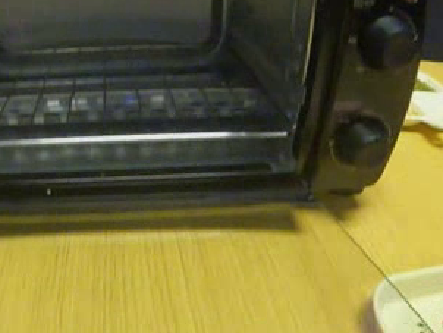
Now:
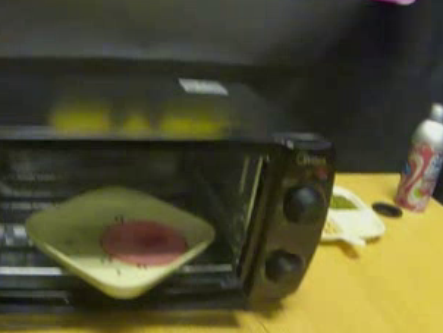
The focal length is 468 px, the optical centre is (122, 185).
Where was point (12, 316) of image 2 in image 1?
out of view
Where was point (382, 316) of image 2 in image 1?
out of view
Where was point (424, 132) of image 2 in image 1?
out of view
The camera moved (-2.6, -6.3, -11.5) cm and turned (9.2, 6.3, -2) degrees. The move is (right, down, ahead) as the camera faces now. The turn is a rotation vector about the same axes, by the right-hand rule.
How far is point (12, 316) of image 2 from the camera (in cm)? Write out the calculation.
Match in image 1: out of view, so can't triangulate
Depth by eye ≈ 38.7 cm
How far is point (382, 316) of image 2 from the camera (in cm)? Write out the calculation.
Match in image 1: out of view, so can't triangulate
Depth by eye ≈ 39.8 cm
